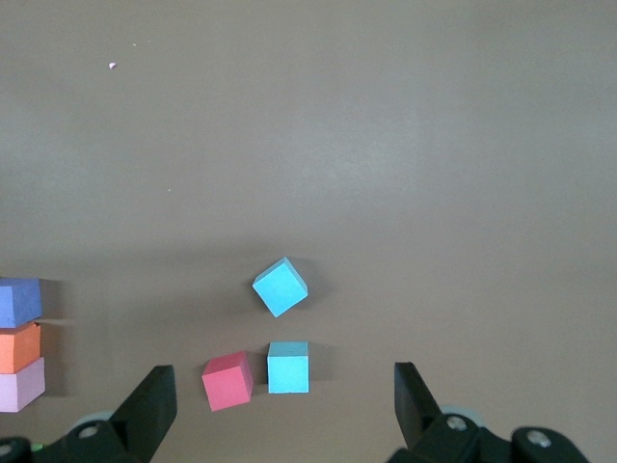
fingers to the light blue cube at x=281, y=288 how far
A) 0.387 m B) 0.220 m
A) 0.387 m

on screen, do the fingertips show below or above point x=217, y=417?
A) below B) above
B) above

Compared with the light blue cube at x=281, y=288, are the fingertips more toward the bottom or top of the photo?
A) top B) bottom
B) bottom

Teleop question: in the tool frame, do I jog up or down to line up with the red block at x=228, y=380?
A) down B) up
A) down

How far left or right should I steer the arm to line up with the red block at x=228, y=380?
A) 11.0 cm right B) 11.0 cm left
B) 11.0 cm left

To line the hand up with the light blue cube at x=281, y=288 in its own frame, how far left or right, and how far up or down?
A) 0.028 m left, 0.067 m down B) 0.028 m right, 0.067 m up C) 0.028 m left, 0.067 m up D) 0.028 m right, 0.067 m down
A) 0.028 m left, 0.067 m down

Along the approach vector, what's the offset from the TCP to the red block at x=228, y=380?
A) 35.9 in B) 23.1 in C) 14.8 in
C) 14.8 in

